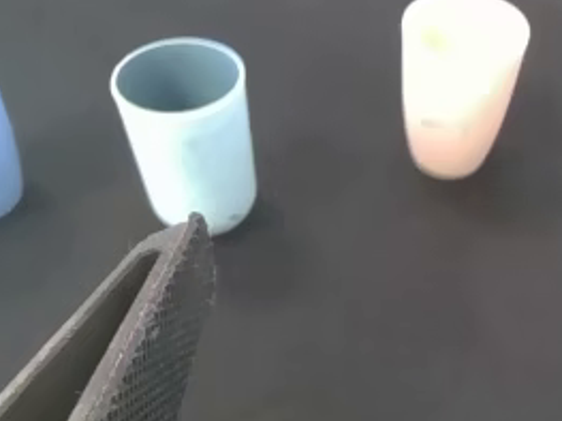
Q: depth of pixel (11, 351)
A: 0.409 m, roughly.
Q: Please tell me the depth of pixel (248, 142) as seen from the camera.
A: Roughly 0.429 m.
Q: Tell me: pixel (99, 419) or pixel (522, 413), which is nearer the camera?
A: That would be pixel (99, 419).
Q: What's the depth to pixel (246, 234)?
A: Maybe 0.460 m.
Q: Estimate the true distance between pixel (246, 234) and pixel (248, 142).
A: Close to 0.063 m.
